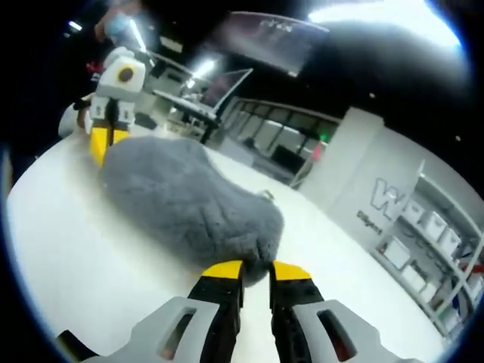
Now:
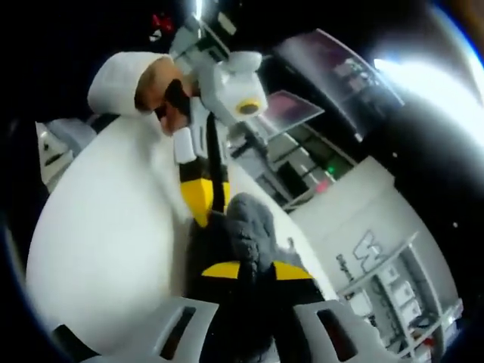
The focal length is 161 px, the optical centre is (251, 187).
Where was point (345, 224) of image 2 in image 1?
[352, 180]
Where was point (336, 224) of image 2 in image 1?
[343, 183]
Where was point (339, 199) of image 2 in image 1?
[338, 158]
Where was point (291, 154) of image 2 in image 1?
[279, 137]
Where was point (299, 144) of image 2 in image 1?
[282, 125]
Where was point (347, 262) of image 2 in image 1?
[369, 215]
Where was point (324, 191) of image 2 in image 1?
[320, 157]
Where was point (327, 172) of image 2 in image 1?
[318, 139]
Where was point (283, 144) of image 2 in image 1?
[269, 130]
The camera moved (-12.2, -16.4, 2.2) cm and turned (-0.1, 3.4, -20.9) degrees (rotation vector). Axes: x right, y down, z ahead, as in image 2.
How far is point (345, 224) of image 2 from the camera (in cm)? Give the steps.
Match in image 1: (352, 180)
Lens distortion: too large to triangulate
Estimated depth ≈ 231.5 cm
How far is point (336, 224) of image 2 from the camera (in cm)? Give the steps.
Match in image 1: (343, 183)
Lens distortion: too large to triangulate
Estimated depth ≈ 238.4 cm
